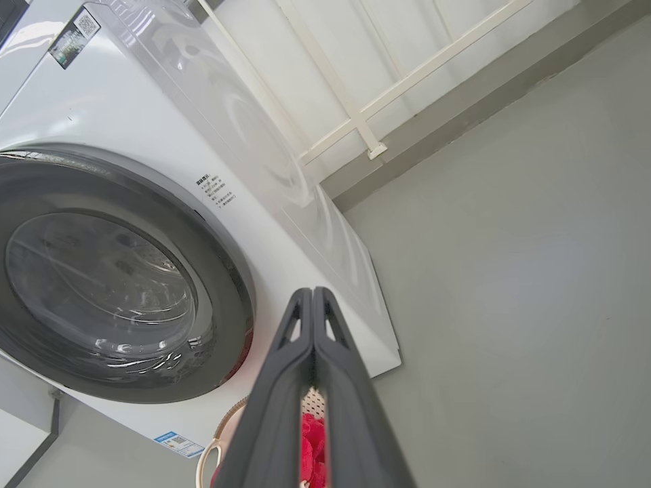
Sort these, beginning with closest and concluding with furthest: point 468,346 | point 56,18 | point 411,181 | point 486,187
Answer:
point 56,18 → point 468,346 → point 486,187 → point 411,181

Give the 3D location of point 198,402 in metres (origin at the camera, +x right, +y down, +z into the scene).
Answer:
(-0.275, 0.341, 0.669)

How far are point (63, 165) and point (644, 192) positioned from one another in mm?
950

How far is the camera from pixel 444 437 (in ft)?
1.725

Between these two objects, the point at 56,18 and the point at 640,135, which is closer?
the point at 56,18

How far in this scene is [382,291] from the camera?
882mm

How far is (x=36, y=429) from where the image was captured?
1.537m

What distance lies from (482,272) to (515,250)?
3.19 inches

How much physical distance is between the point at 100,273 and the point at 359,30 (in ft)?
4.069

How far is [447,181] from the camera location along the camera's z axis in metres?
1.103

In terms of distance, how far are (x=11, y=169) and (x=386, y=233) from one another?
910 millimetres

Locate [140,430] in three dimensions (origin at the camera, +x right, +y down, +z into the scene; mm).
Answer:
(-438, 440, 716)

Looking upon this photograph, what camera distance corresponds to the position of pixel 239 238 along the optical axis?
487 mm

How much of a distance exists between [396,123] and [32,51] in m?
1.331

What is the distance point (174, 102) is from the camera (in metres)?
0.402

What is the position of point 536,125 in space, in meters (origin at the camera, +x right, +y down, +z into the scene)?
(0.612, -0.344, 1.031)

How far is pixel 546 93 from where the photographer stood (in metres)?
1.123

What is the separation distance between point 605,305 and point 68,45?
0.821 meters

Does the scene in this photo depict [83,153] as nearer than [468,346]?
Yes

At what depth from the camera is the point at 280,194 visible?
56.5 cm

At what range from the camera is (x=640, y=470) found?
371 millimetres

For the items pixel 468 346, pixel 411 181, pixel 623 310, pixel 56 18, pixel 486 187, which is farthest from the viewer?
pixel 411 181

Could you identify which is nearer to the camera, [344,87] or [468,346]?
[468,346]
